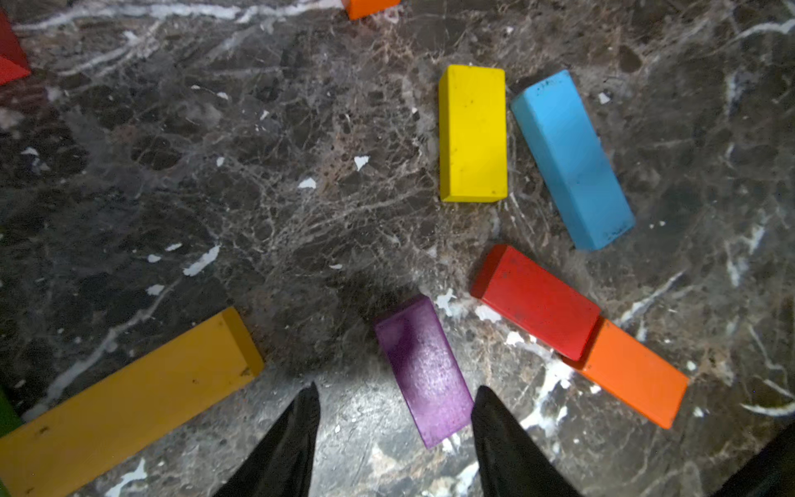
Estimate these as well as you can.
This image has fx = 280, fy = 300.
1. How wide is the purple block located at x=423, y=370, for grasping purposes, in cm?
around 2.9 centimeters
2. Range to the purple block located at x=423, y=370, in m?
around 0.129 meters
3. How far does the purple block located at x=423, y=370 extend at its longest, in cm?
around 6.1 centimeters
